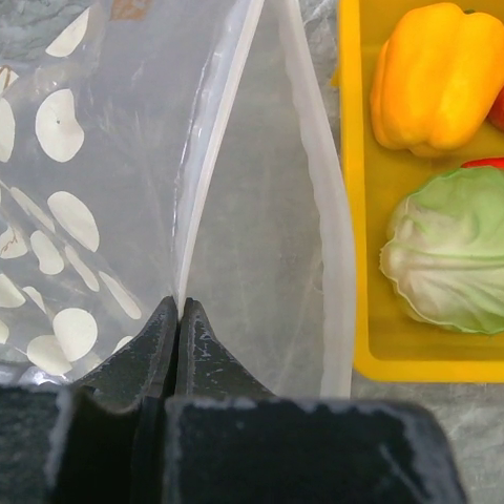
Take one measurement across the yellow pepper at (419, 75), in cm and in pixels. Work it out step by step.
True span: about 7.3 cm
Edge pixels: (378, 62), (495, 99)
Span in pixels = sqrt((495 - 378)^2 + (99 - 62)^2) = 123 px
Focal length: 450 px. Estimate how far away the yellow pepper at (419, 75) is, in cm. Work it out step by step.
Distance from the camera = focal length * true span / span in pixels = 450 * 7.3 / 123 = 26.7 cm
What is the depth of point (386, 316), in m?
0.305
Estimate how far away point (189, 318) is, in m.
0.120
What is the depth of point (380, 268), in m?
0.278
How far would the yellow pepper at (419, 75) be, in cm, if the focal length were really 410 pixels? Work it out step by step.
Distance from the camera = focal length * true span / span in pixels = 410 * 7.3 / 123 = 24.3 cm
